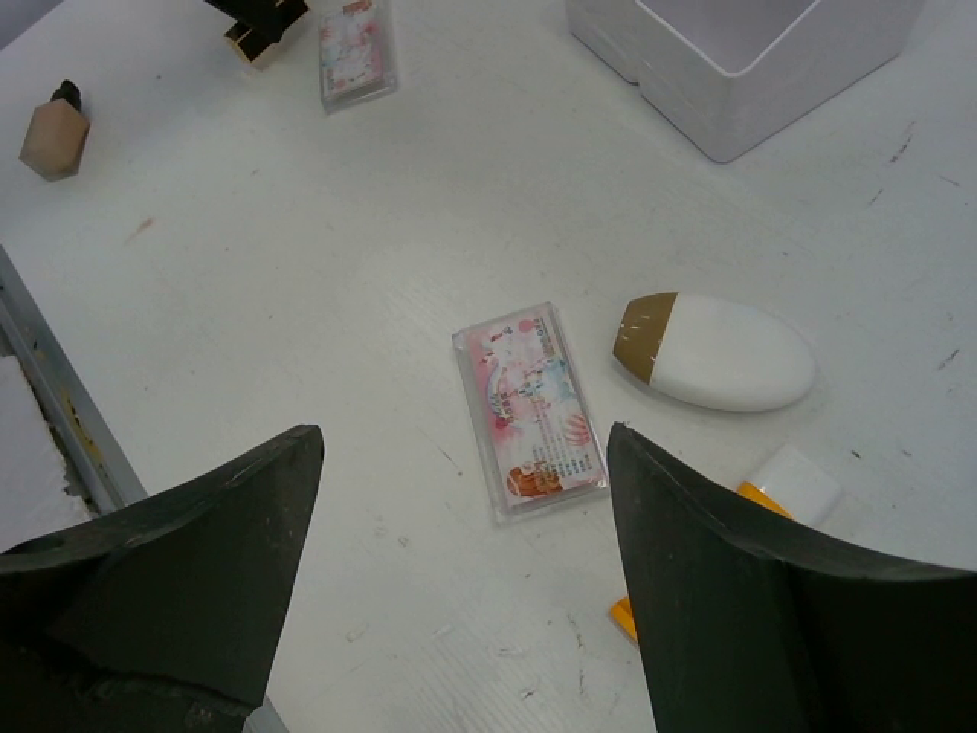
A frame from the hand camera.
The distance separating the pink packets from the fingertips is 181 millimetres.
